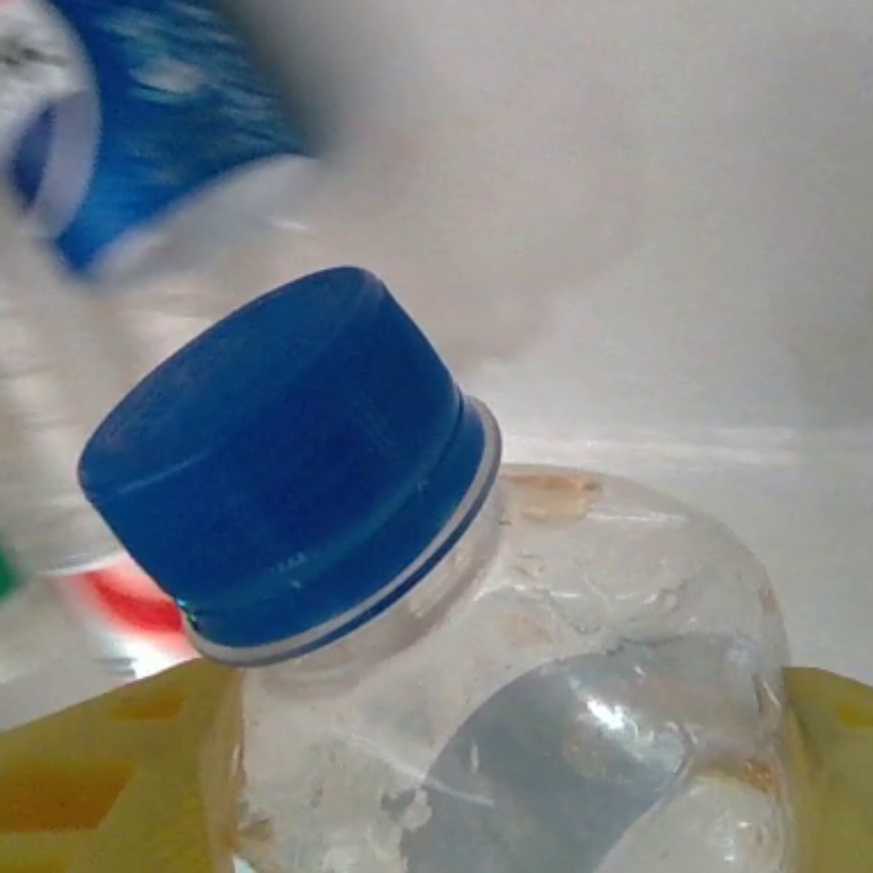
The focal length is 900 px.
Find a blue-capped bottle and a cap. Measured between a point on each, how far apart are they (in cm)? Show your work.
Blue-capped bottle: at (513, 666), depth ≈ 8.0 cm
Cap: at (300, 460), depth ≈ 7.3 cm
Offset across the image ≈ 2.6 cm
Depth offset = 8.0 - 7.3 = 0.7 cm
Straight-line distance = √(offset across the image² + depth offset²) = √(2.6² + 0.7²) = 2.7 cm
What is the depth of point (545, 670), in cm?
7.9
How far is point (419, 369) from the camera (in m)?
0.080
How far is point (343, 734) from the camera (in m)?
0.082
